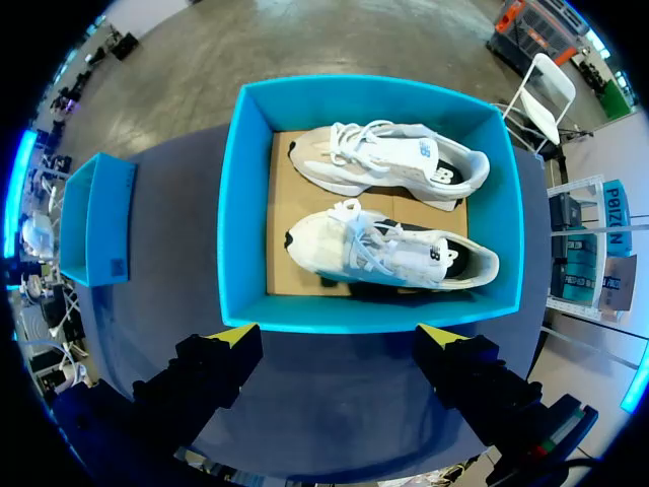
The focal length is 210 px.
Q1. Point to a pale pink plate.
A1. I can't answer that: there isn't a pale pink plate in the photo.

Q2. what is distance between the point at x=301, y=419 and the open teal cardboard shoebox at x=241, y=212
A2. A string stretched from the point at x=301, y=419 to the open teal cardboard shoebox at x=241, y=212 would measure 42.3 centimeters.

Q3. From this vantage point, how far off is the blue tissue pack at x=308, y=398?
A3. I can't answer that: there isn't a blue tissue pack in the photo.

